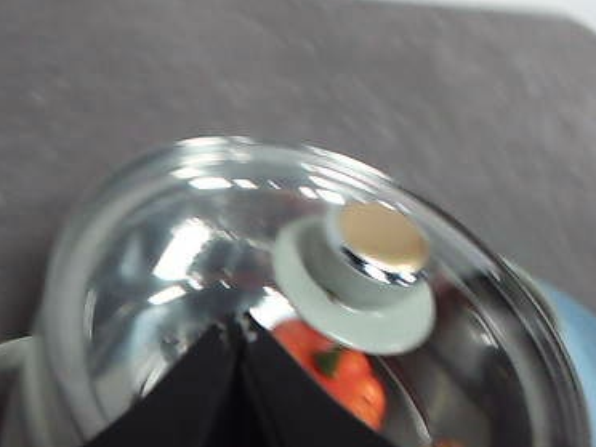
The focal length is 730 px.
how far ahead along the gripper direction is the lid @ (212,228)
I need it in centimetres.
23.3
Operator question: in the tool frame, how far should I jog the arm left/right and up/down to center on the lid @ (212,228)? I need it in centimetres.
left: 1.3, down: 7.9
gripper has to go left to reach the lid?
Yep.
